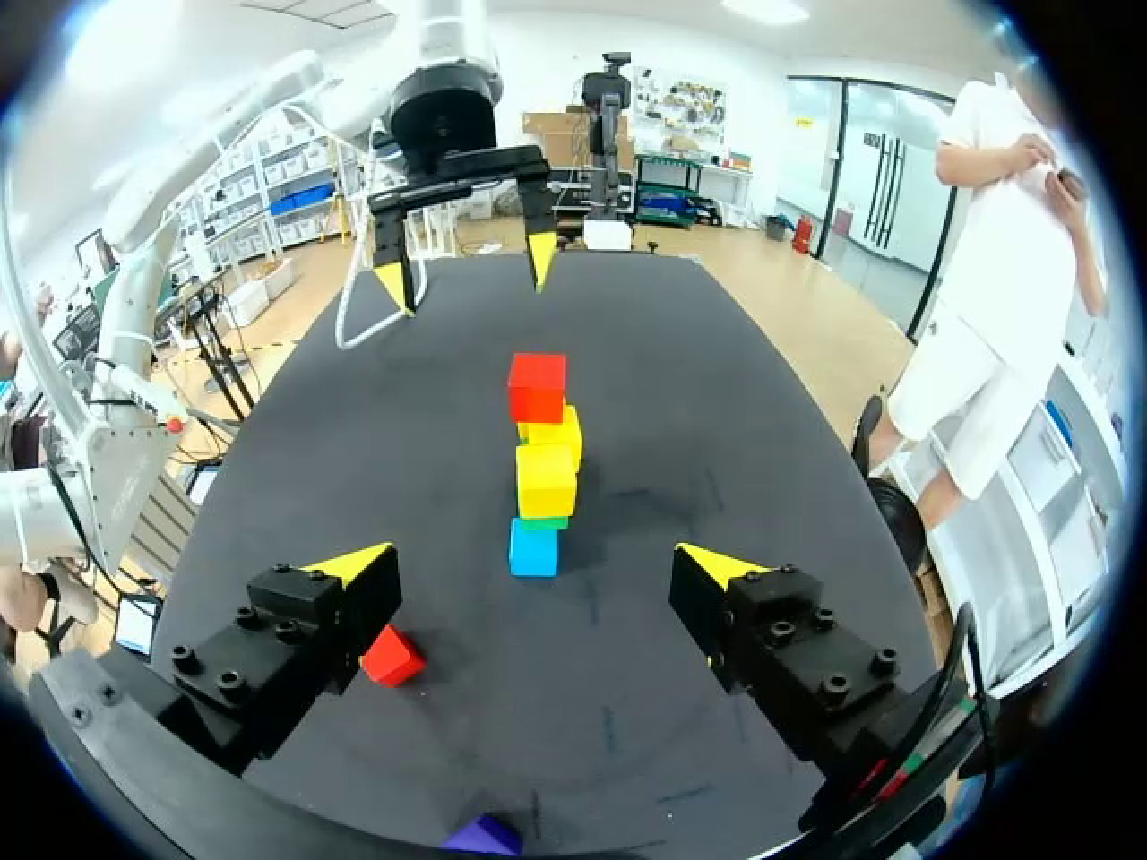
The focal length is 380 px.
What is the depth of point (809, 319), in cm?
212.8
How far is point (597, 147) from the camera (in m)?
2.00
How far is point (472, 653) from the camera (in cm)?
20.1
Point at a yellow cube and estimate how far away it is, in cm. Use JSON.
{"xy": [547, 479], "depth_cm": 19.4}
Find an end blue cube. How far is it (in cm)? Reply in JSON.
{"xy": [531, 547], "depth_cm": 22.9}
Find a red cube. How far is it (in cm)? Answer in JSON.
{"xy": [534, 384], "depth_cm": 20.5}
